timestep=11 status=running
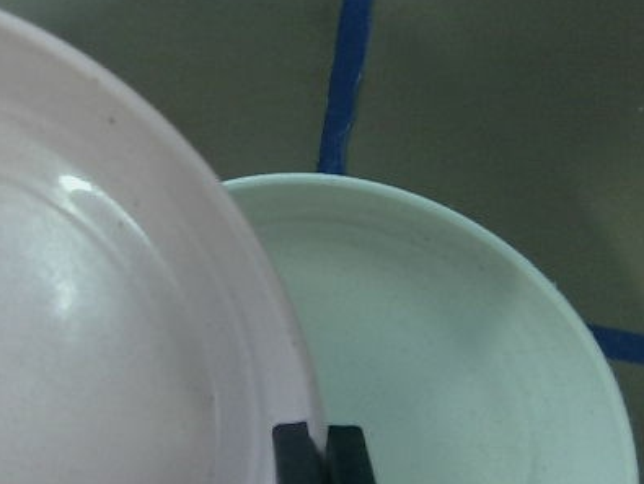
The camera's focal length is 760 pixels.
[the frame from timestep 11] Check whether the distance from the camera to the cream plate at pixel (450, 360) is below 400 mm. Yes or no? yes
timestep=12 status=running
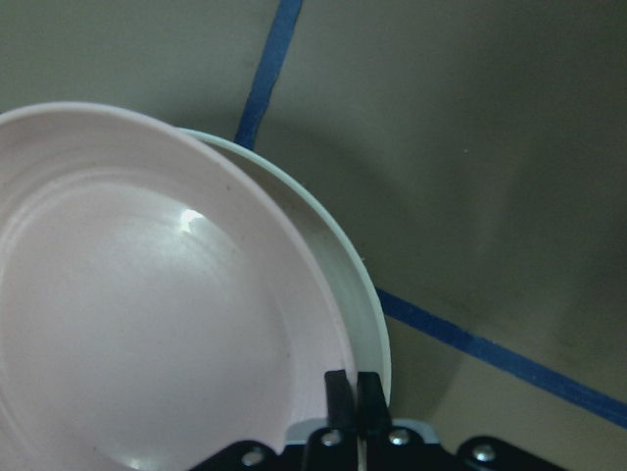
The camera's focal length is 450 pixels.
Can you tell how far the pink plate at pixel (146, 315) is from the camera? about 170 mm
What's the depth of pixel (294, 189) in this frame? about 191 mm
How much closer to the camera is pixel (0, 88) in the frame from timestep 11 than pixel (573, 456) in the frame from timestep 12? 47 mm
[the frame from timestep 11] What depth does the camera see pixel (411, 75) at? about 242 mm
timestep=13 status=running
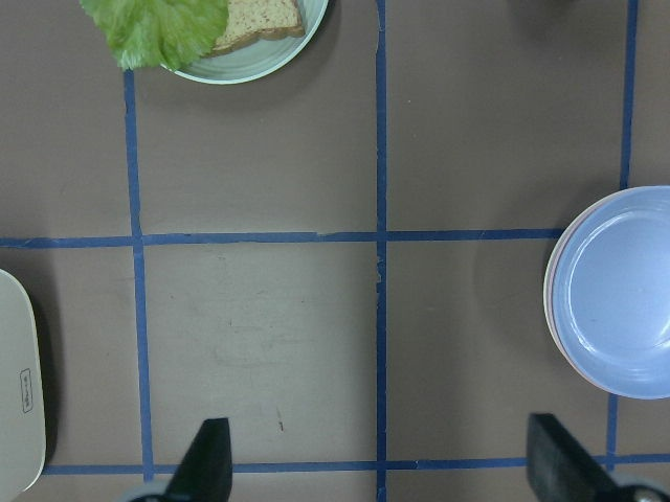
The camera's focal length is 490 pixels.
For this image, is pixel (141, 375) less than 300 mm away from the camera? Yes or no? no
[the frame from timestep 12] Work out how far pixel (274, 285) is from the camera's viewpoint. about 159 mm
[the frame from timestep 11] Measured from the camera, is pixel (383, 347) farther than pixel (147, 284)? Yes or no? yes
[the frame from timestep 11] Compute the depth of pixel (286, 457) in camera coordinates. about 145 mm
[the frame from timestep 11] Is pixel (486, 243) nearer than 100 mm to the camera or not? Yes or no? no
